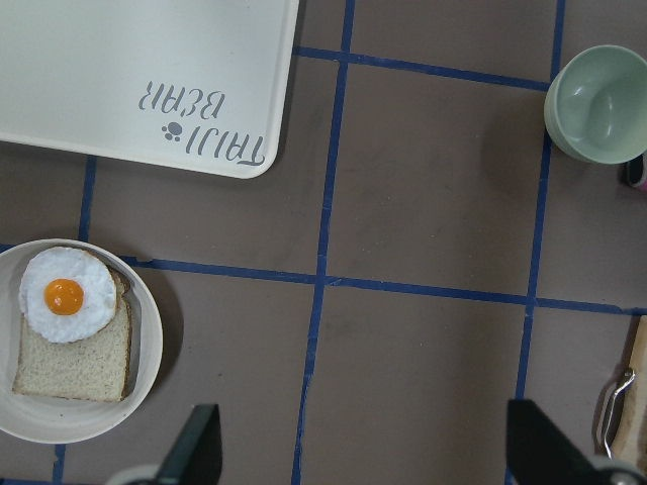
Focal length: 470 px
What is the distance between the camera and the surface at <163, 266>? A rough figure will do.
Approximately 0.49 metres.

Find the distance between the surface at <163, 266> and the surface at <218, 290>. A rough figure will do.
Approximately 0.06 metres.

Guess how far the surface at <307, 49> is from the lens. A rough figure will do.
Approximately 0.49 metres.

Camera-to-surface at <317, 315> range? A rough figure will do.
Approximately 0.50 metres.

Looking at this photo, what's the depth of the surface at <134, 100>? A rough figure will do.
Approximately 0.48 metres.

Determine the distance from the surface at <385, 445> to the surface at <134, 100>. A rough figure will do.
Approximately 0.45 metres.

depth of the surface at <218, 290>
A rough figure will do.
Approximately 0.49 metres.

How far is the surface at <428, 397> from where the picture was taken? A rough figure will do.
Approximately 0.52 metres.

